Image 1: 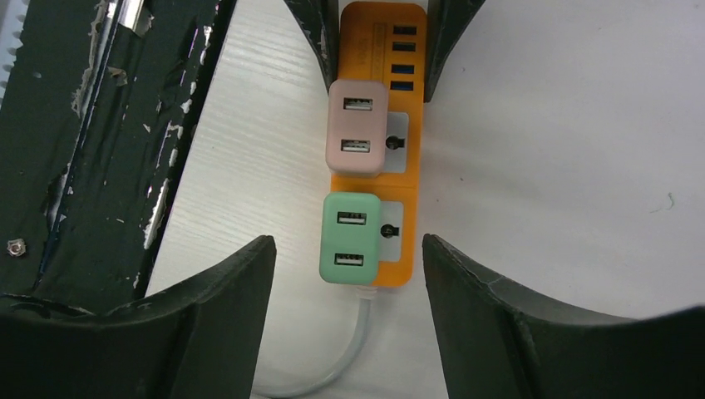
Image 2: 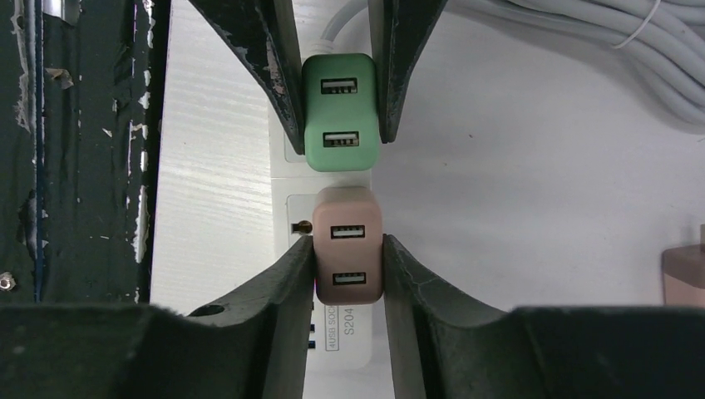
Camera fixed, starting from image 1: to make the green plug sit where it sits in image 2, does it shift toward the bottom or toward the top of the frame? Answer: toward the top
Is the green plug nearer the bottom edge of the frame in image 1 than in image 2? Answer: yes
